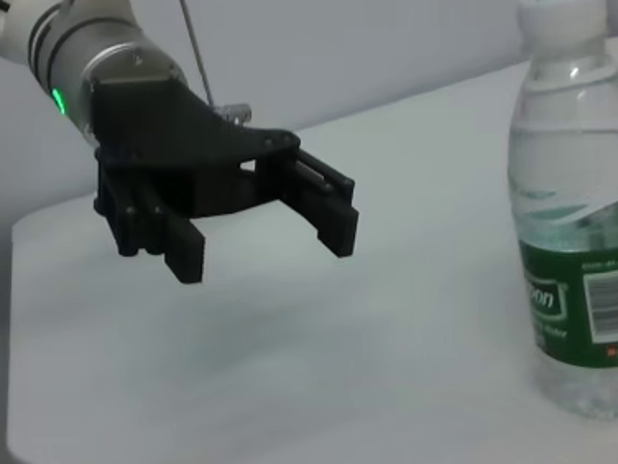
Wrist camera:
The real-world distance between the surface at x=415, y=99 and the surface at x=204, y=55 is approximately 0.20m.
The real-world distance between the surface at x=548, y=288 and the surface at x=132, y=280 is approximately 0.35m.
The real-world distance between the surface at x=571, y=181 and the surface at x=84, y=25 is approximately 0.24m.
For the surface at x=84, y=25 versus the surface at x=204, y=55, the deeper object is the surface at x=204, y=55.
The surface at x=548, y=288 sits 0.41m from the camera.
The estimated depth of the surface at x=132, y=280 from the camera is 0.68m.
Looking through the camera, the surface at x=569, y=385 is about 0.43m away.
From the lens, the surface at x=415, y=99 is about 0.93m away.
